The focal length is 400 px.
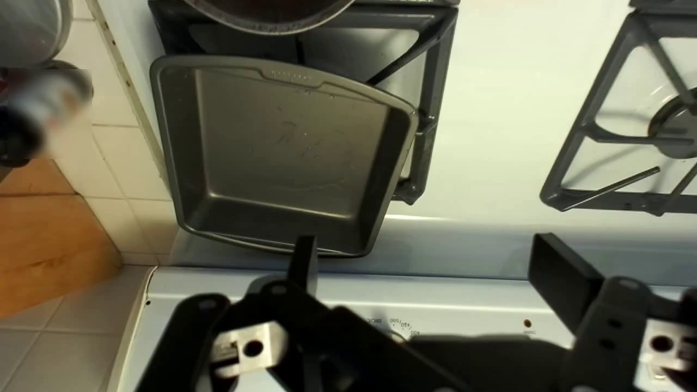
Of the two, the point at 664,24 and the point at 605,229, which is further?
the point at 605,229

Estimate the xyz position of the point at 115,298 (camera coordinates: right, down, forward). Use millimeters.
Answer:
(-330, 140, 561)

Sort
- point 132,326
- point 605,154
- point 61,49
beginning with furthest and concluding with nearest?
1. point 605,154
2. point 132,326
3. point 61,49

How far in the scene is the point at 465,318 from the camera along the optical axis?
0.40 meters

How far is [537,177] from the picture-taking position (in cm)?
46.8

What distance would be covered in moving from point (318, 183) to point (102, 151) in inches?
9.84

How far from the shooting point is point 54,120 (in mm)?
350

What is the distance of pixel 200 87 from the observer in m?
0.37

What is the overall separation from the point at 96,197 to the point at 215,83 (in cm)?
26.5

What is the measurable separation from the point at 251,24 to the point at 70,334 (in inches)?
19.44

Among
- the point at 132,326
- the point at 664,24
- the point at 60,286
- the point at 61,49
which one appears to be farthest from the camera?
the point at 60,286

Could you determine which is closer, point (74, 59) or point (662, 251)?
point (74, 59)

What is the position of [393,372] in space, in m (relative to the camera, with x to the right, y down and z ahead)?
(0.008, 0.033, 0.075)

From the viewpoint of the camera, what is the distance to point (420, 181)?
18.70 inches

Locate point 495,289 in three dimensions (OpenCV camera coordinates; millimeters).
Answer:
(152, 95, 417)

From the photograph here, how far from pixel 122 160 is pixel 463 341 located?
1.567 feet

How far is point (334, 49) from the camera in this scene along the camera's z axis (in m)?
0.37

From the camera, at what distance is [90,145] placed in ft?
1.48

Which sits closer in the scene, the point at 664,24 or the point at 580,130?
the point at 664,24

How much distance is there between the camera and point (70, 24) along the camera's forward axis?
13.82 inches

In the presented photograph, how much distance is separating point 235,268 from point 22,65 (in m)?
0.28

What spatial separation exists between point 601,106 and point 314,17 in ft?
1.01

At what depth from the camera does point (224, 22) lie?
0.884 feet
